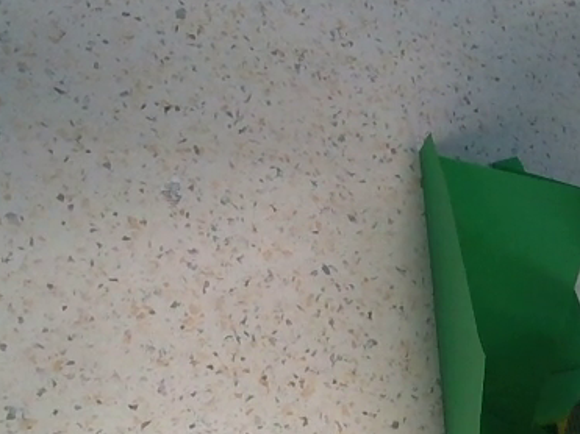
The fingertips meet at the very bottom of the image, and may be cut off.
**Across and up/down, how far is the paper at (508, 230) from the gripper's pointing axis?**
0.108 m right, then 0.062 m down

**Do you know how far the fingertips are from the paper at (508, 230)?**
0.214 m

